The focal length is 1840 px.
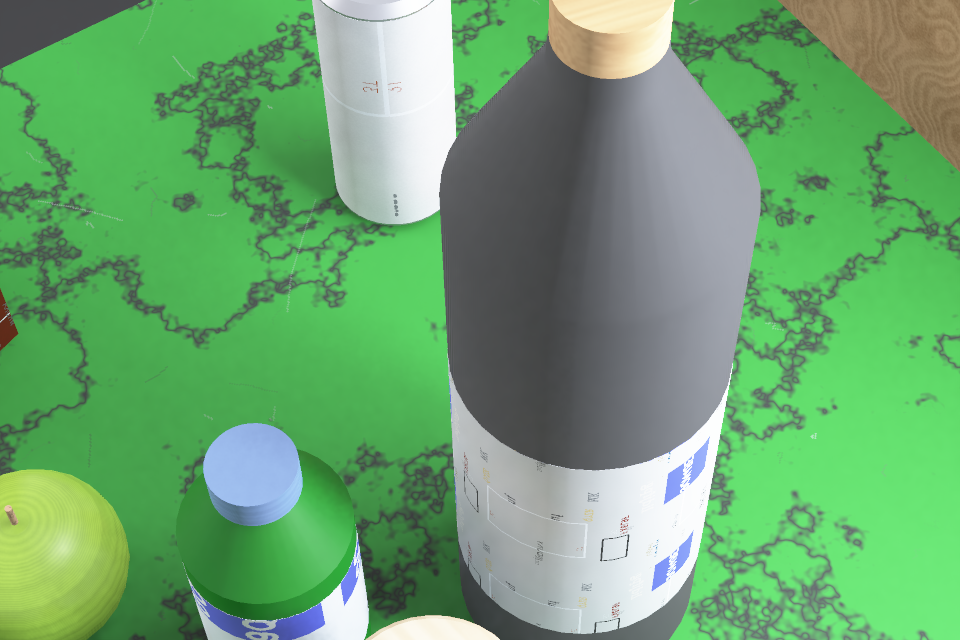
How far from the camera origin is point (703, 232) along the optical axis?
1.563 ft

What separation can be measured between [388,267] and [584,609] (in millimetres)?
209

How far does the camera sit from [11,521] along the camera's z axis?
638 millimetres

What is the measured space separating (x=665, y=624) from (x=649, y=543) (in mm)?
80

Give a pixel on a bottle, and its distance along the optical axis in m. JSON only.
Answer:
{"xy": [272, 543], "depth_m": 0.585}

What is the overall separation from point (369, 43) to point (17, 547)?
0.224 metres

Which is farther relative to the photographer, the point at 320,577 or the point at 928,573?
the point at 928,573

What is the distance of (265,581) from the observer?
0.590 meters

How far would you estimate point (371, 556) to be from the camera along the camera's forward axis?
701 millimetres

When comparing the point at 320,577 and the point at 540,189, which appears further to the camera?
the point at 320,577

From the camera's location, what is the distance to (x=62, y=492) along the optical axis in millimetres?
653

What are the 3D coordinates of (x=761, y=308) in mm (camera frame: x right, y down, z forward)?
(117, -5, 762)

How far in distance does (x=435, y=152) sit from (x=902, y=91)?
0.213 meters

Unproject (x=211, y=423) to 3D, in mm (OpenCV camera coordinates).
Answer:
(-107, 41, 735)

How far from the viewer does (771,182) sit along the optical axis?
2.621 ft

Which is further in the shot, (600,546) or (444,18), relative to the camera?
(444,18)

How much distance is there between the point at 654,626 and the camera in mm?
654

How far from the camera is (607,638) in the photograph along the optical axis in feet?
2.112
